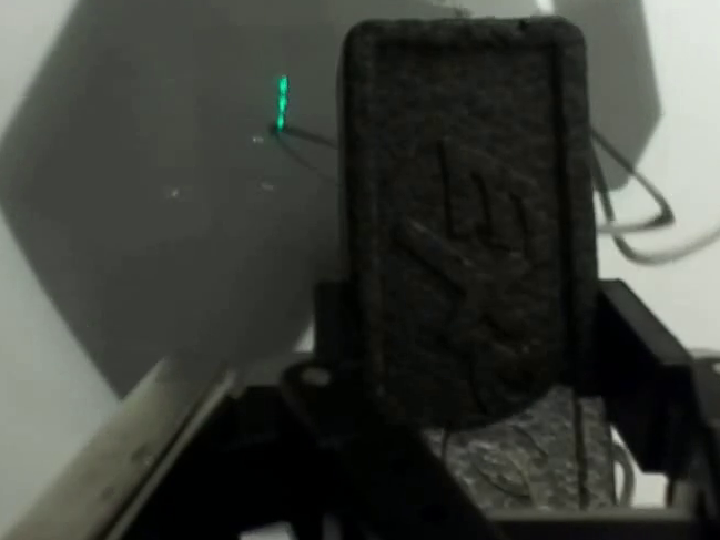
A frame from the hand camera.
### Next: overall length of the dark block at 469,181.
Roughly 8.1 cm.

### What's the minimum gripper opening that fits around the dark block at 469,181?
That'd be about 4.8 cm.

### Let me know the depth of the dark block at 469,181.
The camera is 15.9 cm from the dark block at 469,181.

